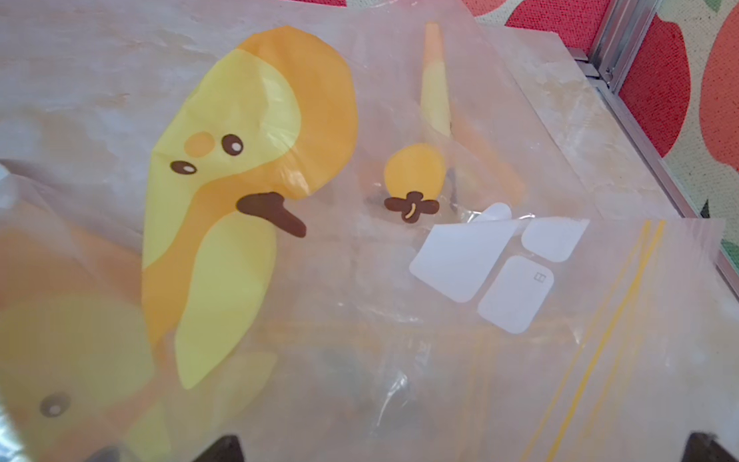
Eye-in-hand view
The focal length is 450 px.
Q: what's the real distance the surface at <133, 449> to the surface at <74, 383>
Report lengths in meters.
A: Roughly 0.031 m in a straight line.
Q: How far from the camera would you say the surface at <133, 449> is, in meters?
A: The depth is 0.168 m.
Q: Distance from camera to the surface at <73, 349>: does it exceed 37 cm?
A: No
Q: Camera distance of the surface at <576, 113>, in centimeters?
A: About 32.5 cm from the camera.
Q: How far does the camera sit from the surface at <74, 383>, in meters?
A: The camera is 0.178 m from the surface at <74, 383>.
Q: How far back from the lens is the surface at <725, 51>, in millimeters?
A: Roughly 308 mm from the viewpoint.
